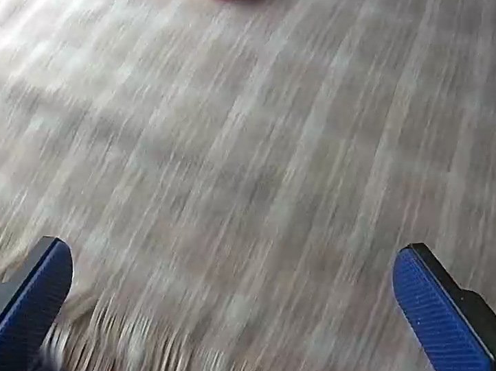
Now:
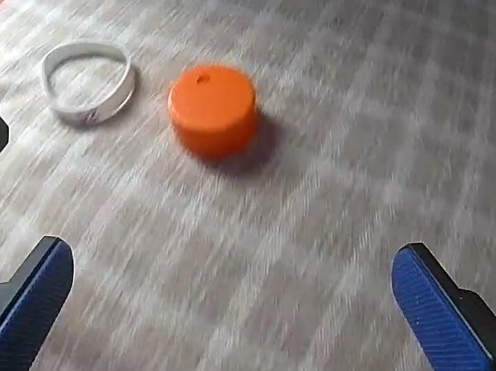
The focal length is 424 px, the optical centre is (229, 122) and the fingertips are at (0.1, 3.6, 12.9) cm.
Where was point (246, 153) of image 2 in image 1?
out of view
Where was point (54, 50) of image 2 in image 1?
out of view
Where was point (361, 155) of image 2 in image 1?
out of view
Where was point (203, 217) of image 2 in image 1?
[221, 31]
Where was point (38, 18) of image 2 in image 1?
out of view
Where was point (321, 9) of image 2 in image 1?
out of view
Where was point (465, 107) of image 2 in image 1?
out of view
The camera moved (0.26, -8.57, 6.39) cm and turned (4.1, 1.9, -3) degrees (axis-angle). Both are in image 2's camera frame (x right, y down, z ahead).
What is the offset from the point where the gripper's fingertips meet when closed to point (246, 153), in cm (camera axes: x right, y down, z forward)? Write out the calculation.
Same point in image 1: out of view, so can't triangulate
Depth ≈ 22.0 cm
Right of the camera = (x − centre x) × depth ÷ focal length = (246 − 229) × 22.0 ÷ 424 = 0.9 cm
Down from the camera = (y − centre y) × depth ÷ focal length = (153 − 122) × 22.0 ÷ 424 = 1.6 cm
Offset = (right, down, depth) − fingertips = (0.9, 1.6, 22.0) − (0.1, 3.6, 12.9) = (0.8, -2.0, 9.1) cm
Between the fingers? no
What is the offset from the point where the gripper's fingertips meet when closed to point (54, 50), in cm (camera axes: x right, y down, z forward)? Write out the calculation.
Same point in image 1: out of view, so can't triangulate
Depth ≈ 27.3 cm
Right of the camera ≈ -12.1 cm
Down from the camera ≈ -5.0 cm
Offset = (right, down, depth) − fingertips = (-12.1, -5.0, 27.3) − (0.1, 3.6, 12.9) = (-12.2, -8.6, 14.4) cm
Between the fingers? no
